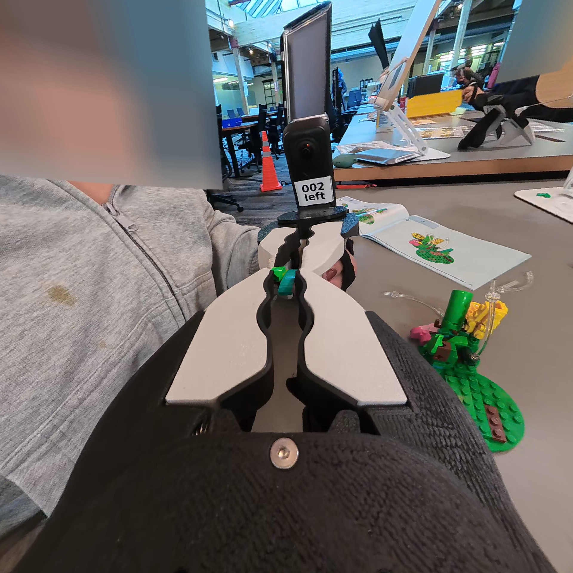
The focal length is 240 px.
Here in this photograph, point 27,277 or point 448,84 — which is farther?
point 448,84

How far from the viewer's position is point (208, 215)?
0.361 m

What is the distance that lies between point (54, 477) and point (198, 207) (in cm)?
25.9

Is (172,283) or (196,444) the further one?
(172,283)

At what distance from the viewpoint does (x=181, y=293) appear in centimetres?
23.1

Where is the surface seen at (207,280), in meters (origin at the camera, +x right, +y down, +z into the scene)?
(-0.092, -0.007, 0.278)

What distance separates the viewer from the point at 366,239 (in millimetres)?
422

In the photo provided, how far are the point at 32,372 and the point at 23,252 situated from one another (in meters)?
0.073

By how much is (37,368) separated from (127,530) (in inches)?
5.49

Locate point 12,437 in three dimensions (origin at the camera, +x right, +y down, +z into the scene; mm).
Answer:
(-136, 74, 119)

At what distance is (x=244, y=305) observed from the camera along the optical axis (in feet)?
0.322

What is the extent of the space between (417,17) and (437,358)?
30.54 inches

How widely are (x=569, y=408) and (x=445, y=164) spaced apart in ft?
1.901

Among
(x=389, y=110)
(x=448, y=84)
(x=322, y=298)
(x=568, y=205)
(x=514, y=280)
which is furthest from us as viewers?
(x=448, y=84)

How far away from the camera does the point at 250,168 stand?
4877 millimetres

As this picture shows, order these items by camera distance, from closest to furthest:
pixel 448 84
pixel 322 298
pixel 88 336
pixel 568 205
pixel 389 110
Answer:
1. pixel 322 298
2. pixel 88 336
3. pixel 568 205
4. pixel 389 110
5. pixel 448 84

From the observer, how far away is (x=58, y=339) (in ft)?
0.459

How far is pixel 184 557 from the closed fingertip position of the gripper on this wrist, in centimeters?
11.9

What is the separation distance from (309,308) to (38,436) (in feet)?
0.520

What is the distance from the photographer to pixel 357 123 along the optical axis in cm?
168.4

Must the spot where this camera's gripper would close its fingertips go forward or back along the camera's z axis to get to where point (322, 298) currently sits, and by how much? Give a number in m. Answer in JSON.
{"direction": "back", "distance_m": 0.042}

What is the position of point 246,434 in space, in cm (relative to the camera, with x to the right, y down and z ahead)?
(-0.9, 3.3, 5.3)

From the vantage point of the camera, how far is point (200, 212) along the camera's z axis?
293 mm

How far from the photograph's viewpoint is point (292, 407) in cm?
20.2

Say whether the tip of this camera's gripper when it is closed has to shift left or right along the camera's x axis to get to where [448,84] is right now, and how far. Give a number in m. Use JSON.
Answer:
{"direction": "right", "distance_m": 1.196}

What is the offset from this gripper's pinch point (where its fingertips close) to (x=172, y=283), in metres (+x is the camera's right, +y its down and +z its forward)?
(-0.105, 0.005, 0.078)
